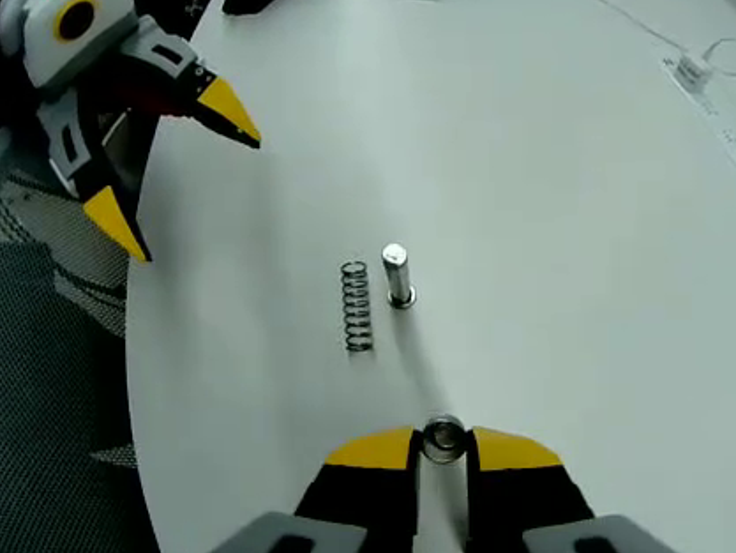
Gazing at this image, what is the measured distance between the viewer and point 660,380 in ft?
0.574

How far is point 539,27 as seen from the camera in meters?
0.319

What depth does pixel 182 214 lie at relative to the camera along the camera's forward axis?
0.275m

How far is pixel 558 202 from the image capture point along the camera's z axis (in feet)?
0.762

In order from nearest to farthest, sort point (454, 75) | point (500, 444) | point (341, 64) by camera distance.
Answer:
point (500, 444), point (454, 75), point (341, 64)

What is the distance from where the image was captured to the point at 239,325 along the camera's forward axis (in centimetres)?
23.2

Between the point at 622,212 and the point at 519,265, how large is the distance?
0.096 metres

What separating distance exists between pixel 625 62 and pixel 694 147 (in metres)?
0.131

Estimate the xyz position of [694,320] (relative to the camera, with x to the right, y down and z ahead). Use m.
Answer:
(0.221, 0.036, 0.183)

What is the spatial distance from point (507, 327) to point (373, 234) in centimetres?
10.4

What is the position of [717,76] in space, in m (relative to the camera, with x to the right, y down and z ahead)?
(0.445, -0.265, 0.271)

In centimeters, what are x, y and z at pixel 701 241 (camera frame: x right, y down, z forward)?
(25.5, -2.4, 20.2)

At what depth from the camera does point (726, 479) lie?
0.135m

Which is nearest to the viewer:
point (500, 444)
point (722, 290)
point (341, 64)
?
point (500, 444)

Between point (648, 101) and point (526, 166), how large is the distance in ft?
0.600

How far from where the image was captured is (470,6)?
347 millimetres

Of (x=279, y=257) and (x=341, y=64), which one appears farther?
(x=341, y=64)

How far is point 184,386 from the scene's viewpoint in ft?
0.727

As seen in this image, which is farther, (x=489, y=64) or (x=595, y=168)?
(x=489, y=64)

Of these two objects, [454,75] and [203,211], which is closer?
[203,211]

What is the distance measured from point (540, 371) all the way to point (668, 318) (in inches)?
4.03

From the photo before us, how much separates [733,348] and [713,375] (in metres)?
0.031

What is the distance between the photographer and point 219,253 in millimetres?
255
